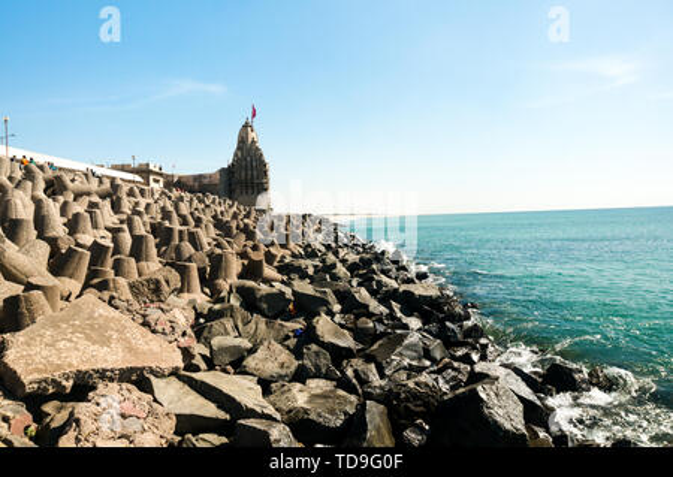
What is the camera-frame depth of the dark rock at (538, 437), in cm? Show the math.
Opposite edges: (528, 444), (553, 444)
Actual size parallel to the image plane: about 27.6 cm
Size in pixels = 553 - 528 = 25 px
Focal length: about 390 px
Distance = focal length * actual size / size in pixels = 390 * 27.6 / 25 = 430.6 cm
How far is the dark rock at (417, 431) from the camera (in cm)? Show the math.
Opposite edges: (401, 433), (429, 433)
Actual size parallel to the image plane: about 27.8 cm
Size in pixels = 429 - 401 = 28 px
Distance = focal length * actual size / size in pixels = 390 * 27.8 / 28 = 387.2 cm
